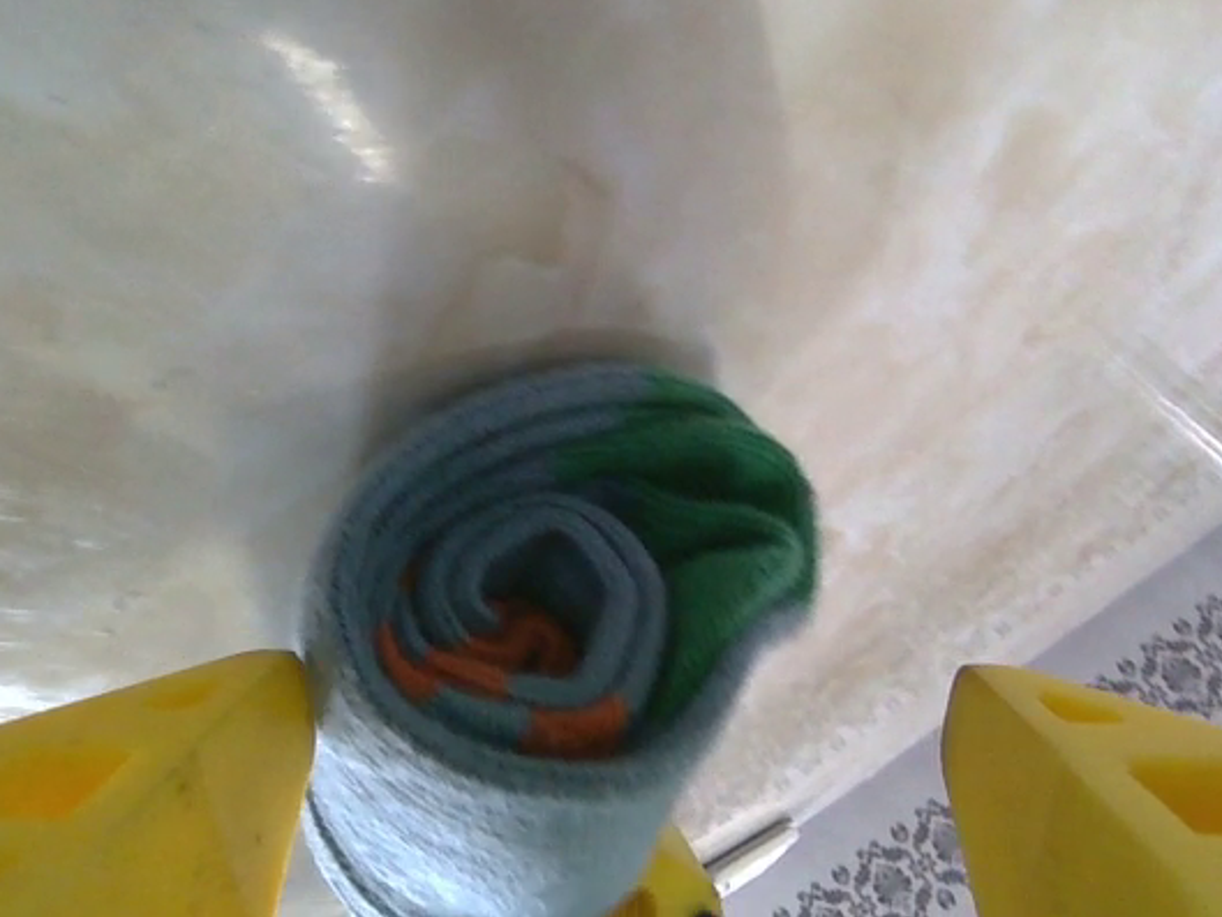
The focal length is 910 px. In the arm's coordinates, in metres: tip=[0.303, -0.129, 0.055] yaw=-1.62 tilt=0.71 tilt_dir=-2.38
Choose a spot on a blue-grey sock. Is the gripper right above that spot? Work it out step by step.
Blue-grey sock: at (557, 599)
Going straight down, the gripper lands at: (501, 495)
Offset right in the picture ≈ 0.000 m
Offset up in the picture ≈ -0.010 m
Picture right, in the arm's axes = (cos(yaw), sin(yaw)) = (cos(-1.62), sin(-1.62)) = (-0.049, -0.999)
Picture up, in the arm's axes = (-sin(yaw), cos(yaw)) = (0.999, -0.049)
Move = offset right * picture right + offset up * picture up = 0.000 * (-0.049, -0.999) + (-0.010) * (0.999, -0.049) = (-0.010, 0.000) m
Goal = tip + move = (0.303, -0.129) + (-0.010, 0.000) = (0.293, -0.129) m
Length of the move = sqrt((-0.010)^2 + 0.000^2) = 0.010 m
Lined up (within 0.02 m)? 0.010 < 0.02, so yes
